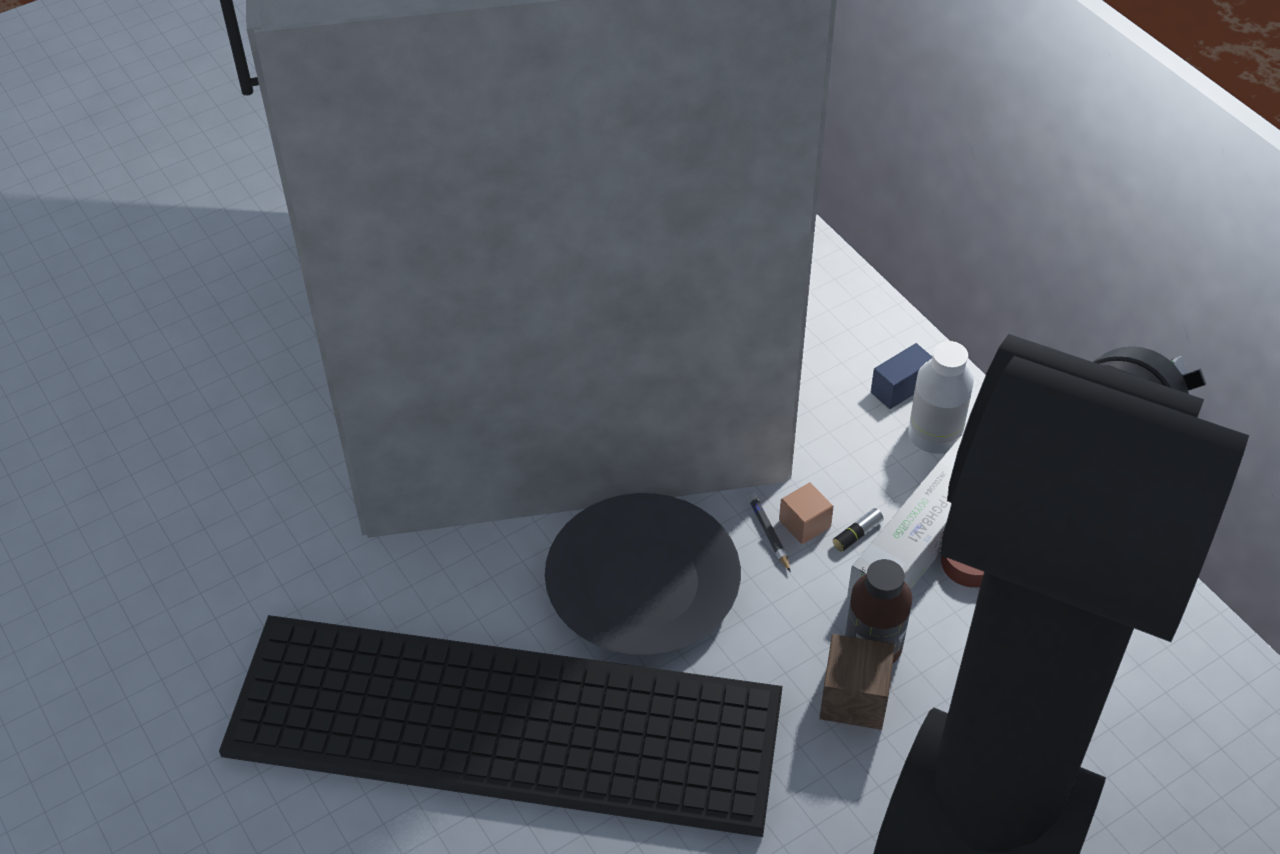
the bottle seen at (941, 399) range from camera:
5 feet
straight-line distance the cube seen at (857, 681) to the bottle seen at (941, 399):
1 foot
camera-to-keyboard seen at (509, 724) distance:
4 feet
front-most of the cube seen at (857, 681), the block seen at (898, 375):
The cube
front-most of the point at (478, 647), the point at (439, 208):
The point at (439, 208)
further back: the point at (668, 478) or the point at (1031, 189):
The point at (1031, 189)
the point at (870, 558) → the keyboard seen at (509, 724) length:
1 foot
